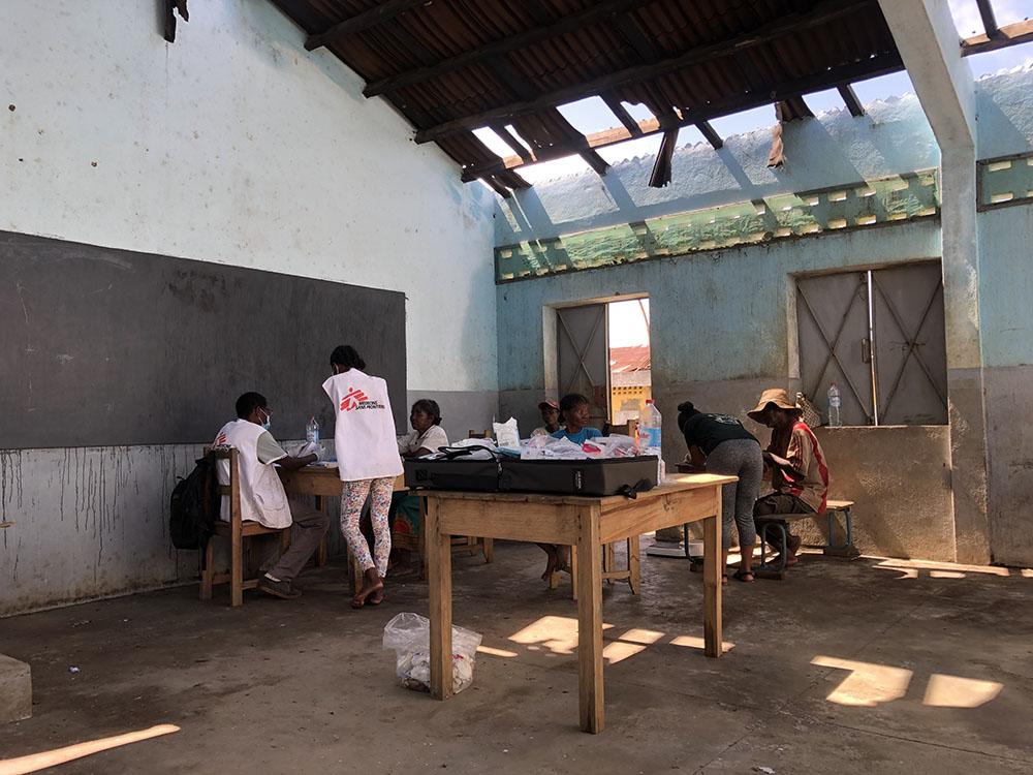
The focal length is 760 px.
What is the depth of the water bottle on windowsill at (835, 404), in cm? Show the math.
Endpoints: (833, 382), (835, 426)
Real span ≈ 38.5 cm
Apparent span = sqrt((835 - 833)^2 + (426 - 382)^2) = 44 px
Distance = focal length * real span / apparent span = 760 * 38.5 / 44 = 665.0 cm
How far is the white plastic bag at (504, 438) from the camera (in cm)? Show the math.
Endpoints: (510, 417), (510, 452)
Real span ≈ 15.7 cm
Apparent span = 452 - 417 = 35 px
Distance = focal length * real span / apparent span = 760 * 15.7 / 35 = 340.9 cm
